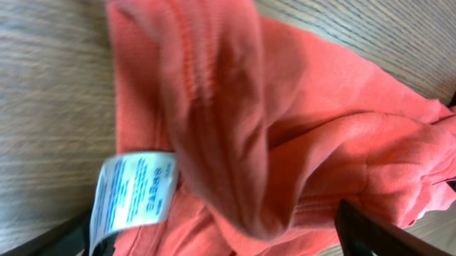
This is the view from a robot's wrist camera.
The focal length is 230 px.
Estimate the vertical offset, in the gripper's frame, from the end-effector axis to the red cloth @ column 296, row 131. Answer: Up 2.1 centimeters
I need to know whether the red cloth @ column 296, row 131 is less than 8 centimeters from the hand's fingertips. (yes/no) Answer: Yes
